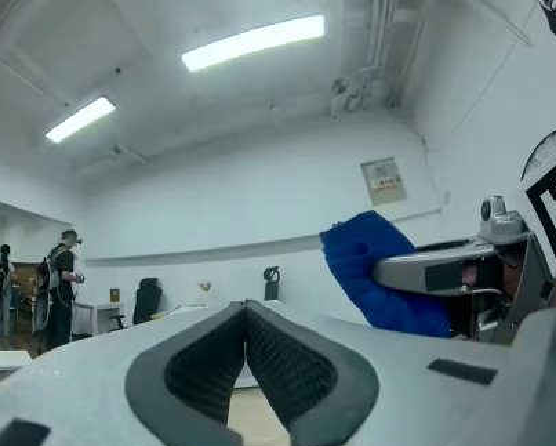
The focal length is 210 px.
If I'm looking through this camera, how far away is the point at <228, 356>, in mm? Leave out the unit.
93
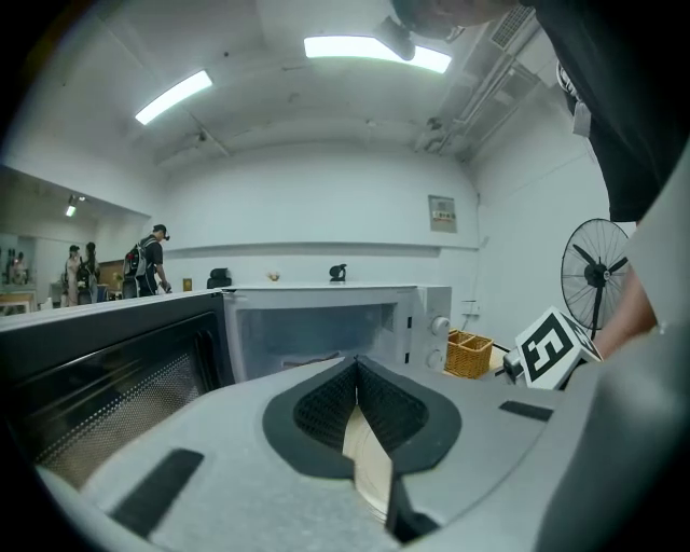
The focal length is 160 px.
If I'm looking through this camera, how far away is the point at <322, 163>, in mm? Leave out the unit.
2024
